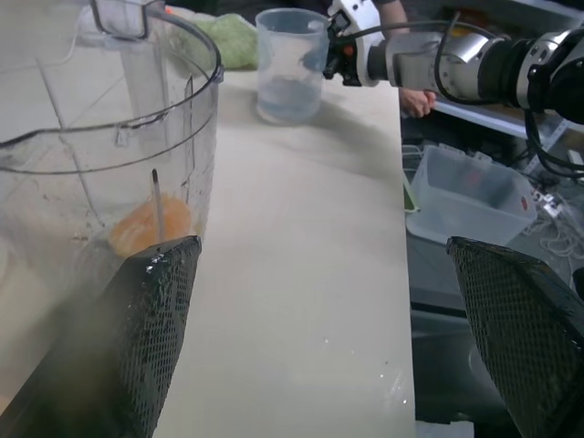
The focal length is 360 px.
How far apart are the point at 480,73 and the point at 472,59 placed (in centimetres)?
1.6

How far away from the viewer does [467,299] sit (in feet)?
0.296

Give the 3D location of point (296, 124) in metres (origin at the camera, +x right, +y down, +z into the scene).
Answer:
(0.003, -0.123, 0.457)

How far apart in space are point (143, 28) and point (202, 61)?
52mm

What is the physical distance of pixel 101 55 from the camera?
0.207 m

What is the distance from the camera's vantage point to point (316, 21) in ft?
1.368

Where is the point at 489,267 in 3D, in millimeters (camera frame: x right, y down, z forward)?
(44, 11, 81)

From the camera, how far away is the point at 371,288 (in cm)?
30.5

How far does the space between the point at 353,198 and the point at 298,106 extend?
0.138 m

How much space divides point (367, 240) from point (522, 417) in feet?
0.912

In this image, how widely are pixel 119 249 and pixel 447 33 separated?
0.360m

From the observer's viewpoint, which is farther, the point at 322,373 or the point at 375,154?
the point at 375,154

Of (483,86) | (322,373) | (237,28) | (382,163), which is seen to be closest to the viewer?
(322,373)

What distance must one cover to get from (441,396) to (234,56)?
0.497 metres

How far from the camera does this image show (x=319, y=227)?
0.344m

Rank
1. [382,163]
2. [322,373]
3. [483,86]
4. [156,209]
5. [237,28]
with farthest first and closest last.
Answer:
[237,28] > [382,163] > [483,86] > [322,373] > [156,209]

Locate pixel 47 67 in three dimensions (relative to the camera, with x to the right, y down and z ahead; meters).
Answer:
(-0.137, -0.086, 0.197)

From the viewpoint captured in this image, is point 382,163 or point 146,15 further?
point 382,163

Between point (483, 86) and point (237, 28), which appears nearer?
point (483, 86)

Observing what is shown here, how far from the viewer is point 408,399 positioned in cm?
24.7

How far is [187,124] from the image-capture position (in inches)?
5.89

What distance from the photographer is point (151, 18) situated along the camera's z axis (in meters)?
0.196

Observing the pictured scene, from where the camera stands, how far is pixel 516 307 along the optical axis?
0.070m
